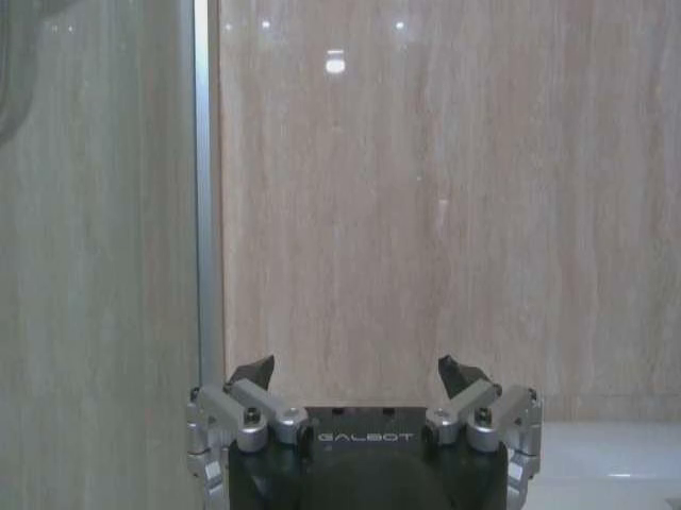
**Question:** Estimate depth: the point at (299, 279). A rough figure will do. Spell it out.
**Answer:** fifty-eight centimetres

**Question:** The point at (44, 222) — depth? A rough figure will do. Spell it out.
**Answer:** fifty-eight centimetres

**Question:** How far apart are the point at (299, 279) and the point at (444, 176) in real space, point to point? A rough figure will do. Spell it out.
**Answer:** twenty-eight centimetres

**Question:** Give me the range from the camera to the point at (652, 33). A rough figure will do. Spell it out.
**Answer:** fifty-eight centimetres

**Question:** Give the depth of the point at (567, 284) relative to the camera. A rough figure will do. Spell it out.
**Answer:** fifty-nine centimetres

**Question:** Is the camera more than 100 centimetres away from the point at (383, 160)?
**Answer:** no

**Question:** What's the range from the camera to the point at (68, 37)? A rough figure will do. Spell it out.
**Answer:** fifty-four centimetres

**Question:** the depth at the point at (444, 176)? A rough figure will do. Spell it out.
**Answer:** fifty-eight centimetres

